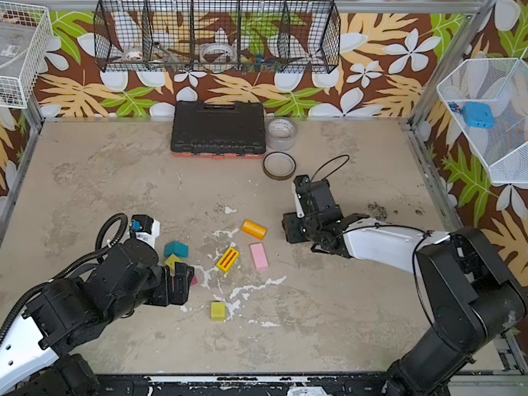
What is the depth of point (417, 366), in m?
0.617
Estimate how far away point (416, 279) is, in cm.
49.5
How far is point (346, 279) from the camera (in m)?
0.922
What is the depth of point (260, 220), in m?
0.991
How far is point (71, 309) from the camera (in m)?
0.504
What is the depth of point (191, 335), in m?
0.839
